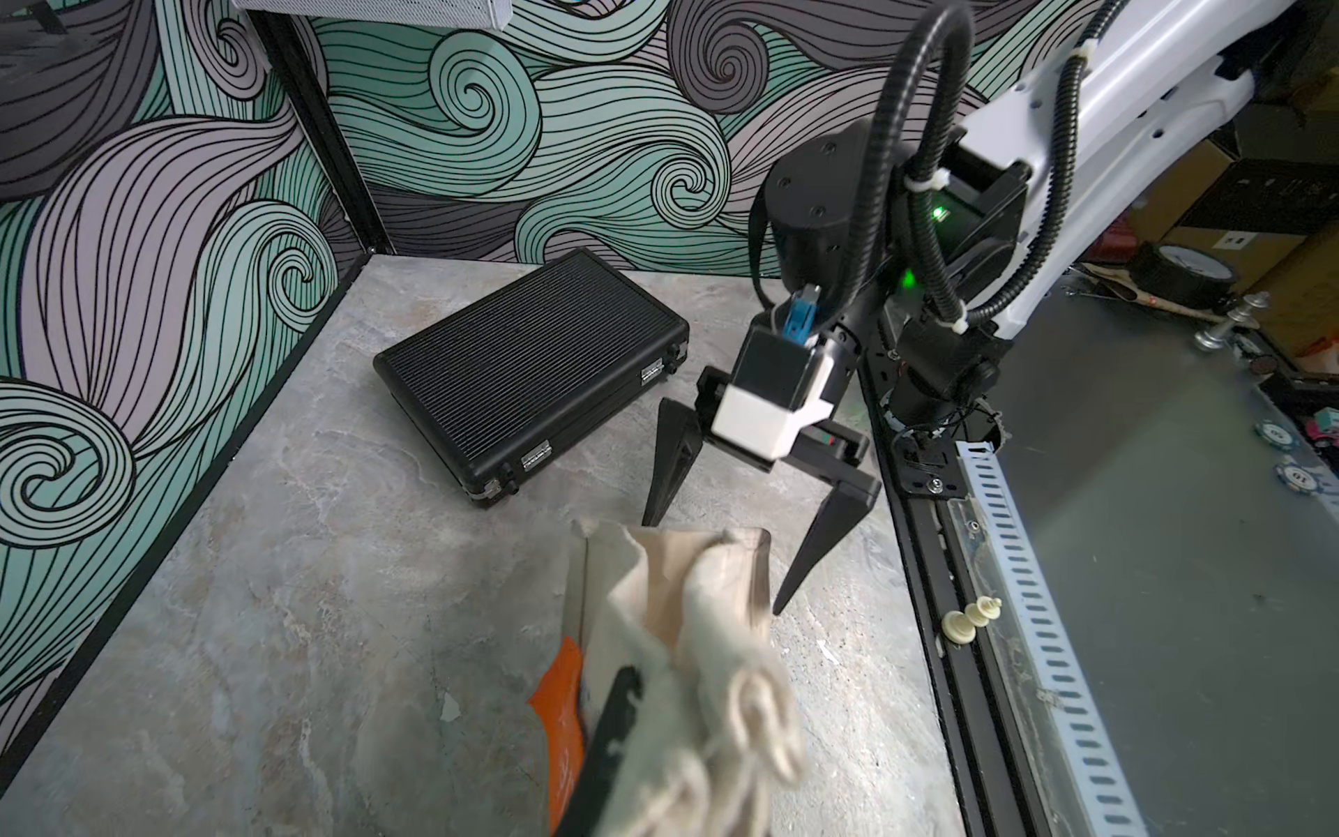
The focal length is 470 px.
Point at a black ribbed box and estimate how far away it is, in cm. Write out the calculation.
Pixel: (513, 376)
Edge pixels: (426, 438), (633, 282)
Size in pixels = √((633 - 426)² + (438 - 282)²) = 259 px
True size ≈ 29.3 cm
Depth = focal length × true size / size in pixels = 470 × 29.3 / 259 = 53.2 cm
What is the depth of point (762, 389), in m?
0.20
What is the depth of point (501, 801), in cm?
34.6
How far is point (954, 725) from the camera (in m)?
0.38
